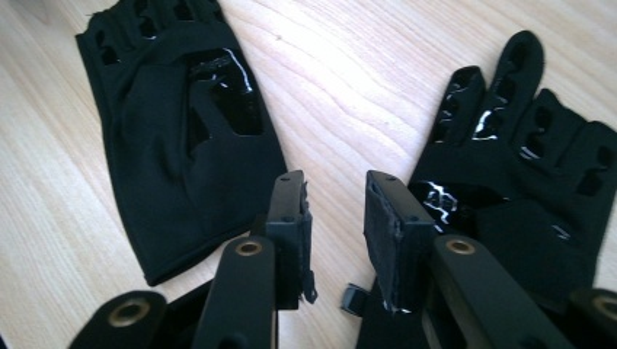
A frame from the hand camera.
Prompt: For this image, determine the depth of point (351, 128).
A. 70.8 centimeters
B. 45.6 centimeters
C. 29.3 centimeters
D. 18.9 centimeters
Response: D

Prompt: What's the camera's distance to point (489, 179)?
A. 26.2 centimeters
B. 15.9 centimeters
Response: B

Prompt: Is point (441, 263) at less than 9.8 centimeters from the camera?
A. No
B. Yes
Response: B

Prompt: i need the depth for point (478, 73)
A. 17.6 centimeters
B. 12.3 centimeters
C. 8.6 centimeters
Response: A

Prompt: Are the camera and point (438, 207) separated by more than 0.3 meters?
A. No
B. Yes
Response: A

